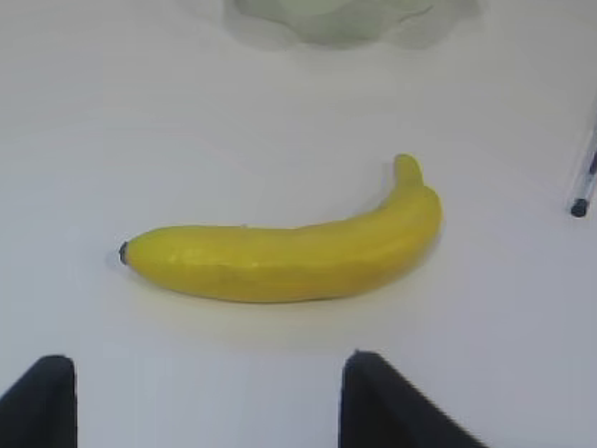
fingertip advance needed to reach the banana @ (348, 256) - 243 mm
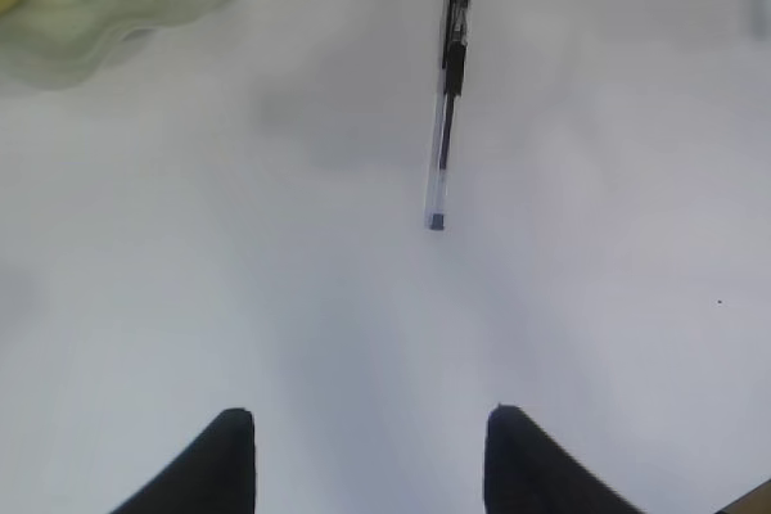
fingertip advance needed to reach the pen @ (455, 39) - 304 mm
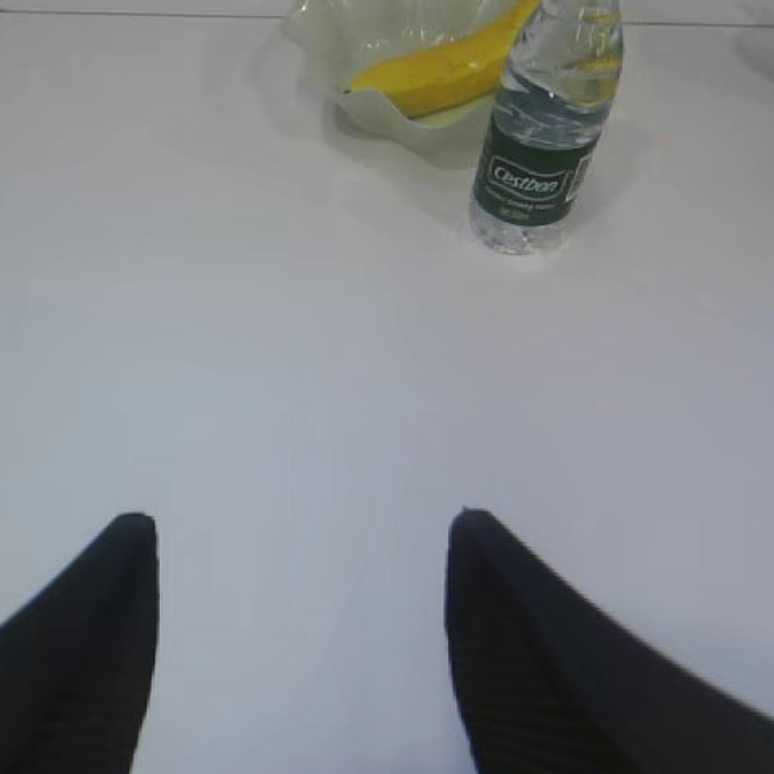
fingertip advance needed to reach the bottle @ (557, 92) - 319 mm
